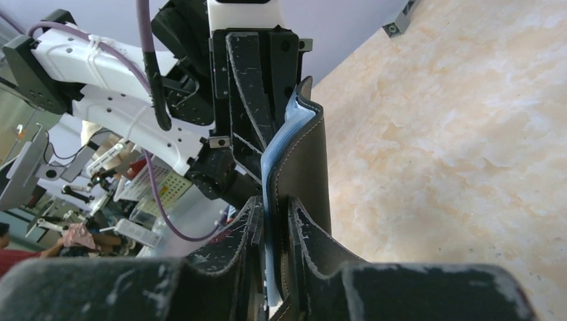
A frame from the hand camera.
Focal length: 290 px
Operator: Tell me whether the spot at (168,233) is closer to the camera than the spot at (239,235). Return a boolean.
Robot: false
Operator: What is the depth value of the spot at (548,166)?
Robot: ~238 millimeters
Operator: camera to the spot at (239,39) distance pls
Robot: ~197 millimeters
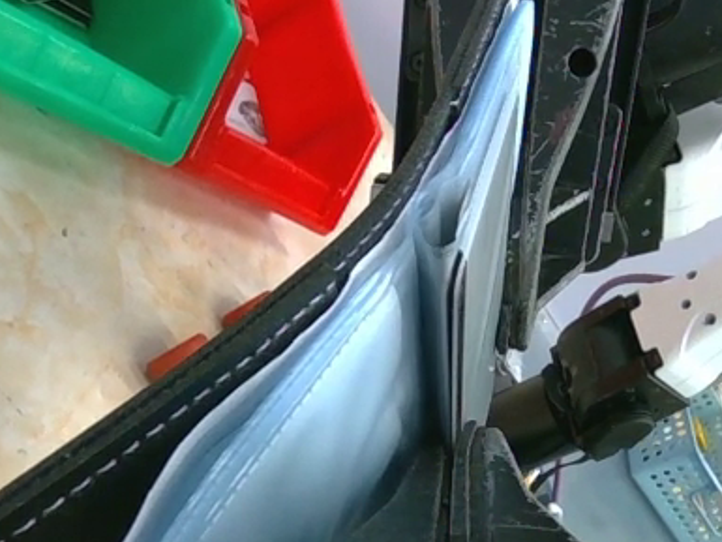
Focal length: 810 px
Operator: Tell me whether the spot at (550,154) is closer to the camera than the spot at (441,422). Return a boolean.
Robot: false
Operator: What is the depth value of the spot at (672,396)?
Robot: ~492 millimeters
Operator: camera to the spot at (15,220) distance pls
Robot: ~329 millimeters
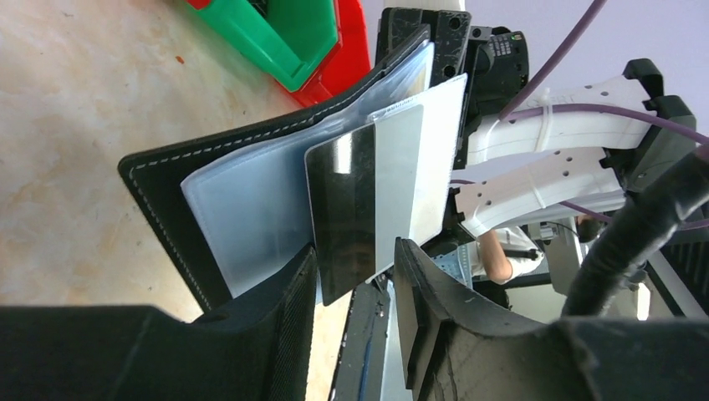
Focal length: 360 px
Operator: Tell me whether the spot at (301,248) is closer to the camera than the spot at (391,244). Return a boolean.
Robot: true
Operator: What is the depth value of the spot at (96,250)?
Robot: ~176 millimeters
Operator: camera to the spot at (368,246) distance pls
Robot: ~159 millimeters
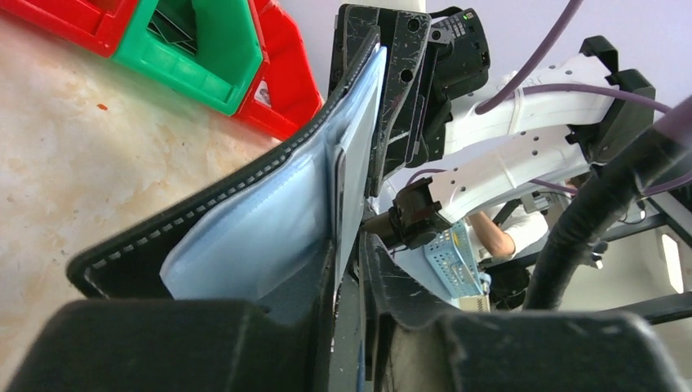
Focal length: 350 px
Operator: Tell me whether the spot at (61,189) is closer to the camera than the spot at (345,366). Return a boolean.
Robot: true
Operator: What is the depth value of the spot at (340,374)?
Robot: ~399 millimeters
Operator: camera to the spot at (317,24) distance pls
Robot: ~697 millimeters
